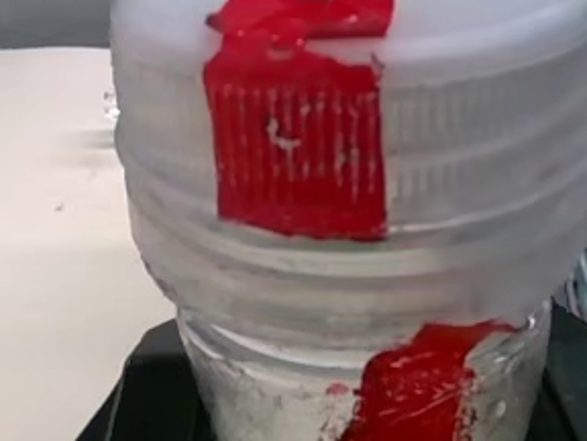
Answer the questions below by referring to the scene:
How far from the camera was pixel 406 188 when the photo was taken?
0.176 ft

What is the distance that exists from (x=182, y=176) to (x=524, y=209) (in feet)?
0.079

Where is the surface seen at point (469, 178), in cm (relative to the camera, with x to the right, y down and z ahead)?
(1.2, -0.3, 5.4)

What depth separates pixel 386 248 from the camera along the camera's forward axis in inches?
2.15

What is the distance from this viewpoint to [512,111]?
0.054 meters

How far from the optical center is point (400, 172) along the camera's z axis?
0.175ft

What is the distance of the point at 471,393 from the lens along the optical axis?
2.38 inches

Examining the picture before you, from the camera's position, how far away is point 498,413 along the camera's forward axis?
6.3cm

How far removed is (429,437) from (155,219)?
0.027m

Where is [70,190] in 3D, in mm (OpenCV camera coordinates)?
(-122, -16, 436)

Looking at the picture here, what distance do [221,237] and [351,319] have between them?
0.43 inches

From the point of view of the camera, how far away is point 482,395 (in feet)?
0.201

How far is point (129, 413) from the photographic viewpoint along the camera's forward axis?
66mm

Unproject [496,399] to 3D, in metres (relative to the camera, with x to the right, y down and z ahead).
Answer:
(0.016, 0.014, 0.062)

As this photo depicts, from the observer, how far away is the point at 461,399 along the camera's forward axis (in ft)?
0.198

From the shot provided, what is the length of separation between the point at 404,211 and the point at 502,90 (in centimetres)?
1.0
